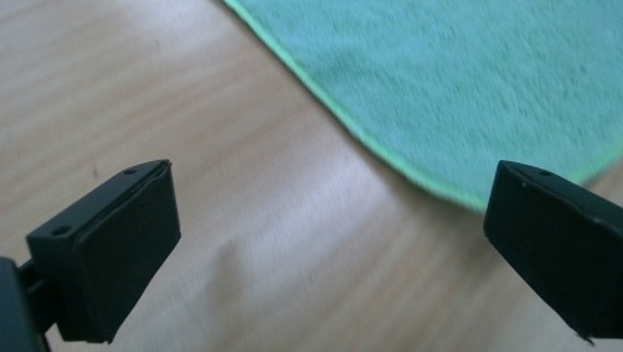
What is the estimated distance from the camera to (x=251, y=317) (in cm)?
11.7

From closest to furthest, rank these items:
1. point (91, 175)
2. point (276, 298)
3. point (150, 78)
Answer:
point (276, 298) < point (91, 175) < point (150, 78)

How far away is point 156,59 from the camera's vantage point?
169mm

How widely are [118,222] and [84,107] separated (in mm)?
125

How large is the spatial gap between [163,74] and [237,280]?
0.114 meters

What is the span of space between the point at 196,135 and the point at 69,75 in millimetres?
80

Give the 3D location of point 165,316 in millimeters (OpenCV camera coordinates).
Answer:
(-54, 52, 117)

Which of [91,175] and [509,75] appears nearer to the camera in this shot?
[91,175]

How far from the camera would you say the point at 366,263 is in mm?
125

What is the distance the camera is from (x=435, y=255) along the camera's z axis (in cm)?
12.7

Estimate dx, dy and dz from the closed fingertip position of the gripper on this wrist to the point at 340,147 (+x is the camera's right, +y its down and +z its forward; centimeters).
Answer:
(0.8, -0.9, 4.0)

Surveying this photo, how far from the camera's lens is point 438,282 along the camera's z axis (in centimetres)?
12.2

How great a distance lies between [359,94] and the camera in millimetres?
160

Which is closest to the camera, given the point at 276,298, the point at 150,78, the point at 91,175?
the point at 276,298

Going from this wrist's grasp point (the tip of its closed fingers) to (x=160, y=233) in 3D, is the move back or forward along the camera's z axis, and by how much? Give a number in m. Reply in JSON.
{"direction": "back", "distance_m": 0.029}

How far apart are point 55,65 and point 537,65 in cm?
25.7

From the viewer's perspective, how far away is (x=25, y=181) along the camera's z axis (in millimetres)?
139

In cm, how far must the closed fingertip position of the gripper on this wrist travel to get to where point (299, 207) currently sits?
3.4

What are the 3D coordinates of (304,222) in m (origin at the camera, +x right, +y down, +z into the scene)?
(-0.003, 0.019, 0.132)

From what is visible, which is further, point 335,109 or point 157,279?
point 335,109

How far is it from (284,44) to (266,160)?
72 millimetres

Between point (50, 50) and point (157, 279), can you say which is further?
point (50, 50)

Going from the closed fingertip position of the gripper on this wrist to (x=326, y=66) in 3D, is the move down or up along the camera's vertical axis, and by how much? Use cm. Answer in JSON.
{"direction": "up", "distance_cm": 5.3}

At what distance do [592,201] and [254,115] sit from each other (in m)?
0.128

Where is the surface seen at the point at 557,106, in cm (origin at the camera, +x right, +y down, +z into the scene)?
(12.3, -3.5, 15.9)

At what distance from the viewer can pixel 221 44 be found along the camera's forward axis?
0.174 m

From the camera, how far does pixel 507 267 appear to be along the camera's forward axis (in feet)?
0.409
